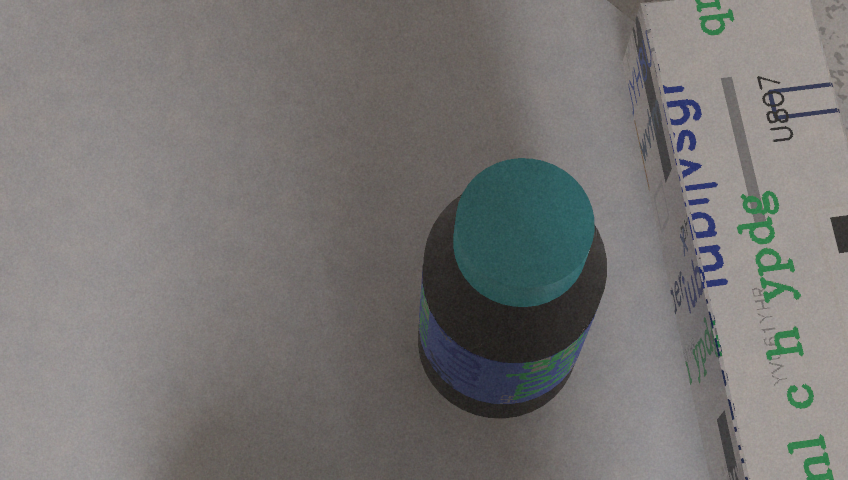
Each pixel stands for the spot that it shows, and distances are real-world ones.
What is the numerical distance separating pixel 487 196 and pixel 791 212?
9.6cm

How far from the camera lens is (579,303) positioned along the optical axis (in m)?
0.362

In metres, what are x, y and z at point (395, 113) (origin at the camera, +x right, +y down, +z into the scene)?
(-0.008, -0.035, 0.451)

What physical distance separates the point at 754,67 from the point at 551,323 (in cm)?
10.3

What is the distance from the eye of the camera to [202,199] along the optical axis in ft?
1.445

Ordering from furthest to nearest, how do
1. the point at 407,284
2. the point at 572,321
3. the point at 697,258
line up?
the point at 407,284 > the point at 697,258 > the point at 572,321

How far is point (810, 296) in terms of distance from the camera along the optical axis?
1.299 ft

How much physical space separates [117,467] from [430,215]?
4.21 inches

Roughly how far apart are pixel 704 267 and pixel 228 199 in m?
0.131

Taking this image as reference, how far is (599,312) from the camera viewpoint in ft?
1.417

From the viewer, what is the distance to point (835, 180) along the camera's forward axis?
1.336 feet

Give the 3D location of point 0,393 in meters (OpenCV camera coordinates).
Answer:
(-0.110, 0.040, 0.420)

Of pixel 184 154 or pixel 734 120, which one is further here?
pixel 184 154

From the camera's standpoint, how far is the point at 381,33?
1.508ft

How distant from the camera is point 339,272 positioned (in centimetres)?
43.4

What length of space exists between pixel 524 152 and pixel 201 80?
0.305 feet

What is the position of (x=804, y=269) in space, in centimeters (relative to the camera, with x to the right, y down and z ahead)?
(9.4, 0.7, 39.8)

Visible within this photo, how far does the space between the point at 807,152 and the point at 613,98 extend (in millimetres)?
65

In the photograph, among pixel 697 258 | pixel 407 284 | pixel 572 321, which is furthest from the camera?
pixel 407 284

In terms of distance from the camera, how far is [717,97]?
0.414 metres

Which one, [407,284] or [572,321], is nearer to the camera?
[572,321]

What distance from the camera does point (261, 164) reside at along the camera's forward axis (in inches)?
17.50
